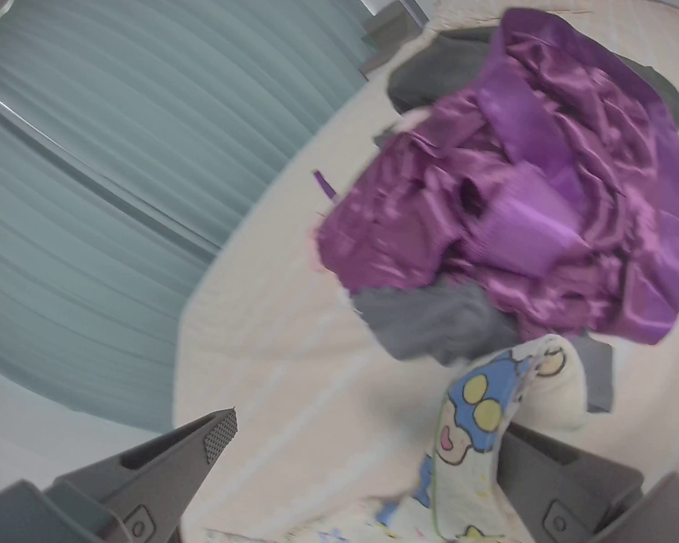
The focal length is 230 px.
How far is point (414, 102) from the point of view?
220 millimetres

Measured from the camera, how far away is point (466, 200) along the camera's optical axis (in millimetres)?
119

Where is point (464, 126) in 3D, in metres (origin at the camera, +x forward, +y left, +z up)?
(0.156, -0.096, 0.115)

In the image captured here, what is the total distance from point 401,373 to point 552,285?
127 mm

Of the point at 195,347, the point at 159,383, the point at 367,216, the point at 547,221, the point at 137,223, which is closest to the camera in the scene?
the point at 547,221

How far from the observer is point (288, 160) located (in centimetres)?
121.2

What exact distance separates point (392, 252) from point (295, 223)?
14.12 inches

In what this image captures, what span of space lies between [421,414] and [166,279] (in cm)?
141.5

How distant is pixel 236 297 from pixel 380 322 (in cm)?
44.1

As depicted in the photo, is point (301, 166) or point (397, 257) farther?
point (301, 166)

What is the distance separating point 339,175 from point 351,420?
442 millimetres

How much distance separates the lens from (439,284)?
0.459 ft

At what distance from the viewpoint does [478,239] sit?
0.351 ft

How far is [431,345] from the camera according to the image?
12.8 cm

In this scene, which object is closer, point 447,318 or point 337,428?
point 447,318

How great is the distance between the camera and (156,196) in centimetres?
94.8

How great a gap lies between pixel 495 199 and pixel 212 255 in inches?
53.18

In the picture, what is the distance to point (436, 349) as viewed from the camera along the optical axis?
0.420 ft

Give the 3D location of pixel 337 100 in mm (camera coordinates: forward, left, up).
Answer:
(1200, 14, 988)

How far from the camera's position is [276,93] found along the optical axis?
1047 mm

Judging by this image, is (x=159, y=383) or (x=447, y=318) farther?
(x=159, y=383)

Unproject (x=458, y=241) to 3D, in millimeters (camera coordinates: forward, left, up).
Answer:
(119, -64, 17)

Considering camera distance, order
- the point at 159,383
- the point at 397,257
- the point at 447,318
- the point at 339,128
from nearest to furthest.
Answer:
the point at 447,318
the point at 397,257
the point at 339,128
the point at 159,383
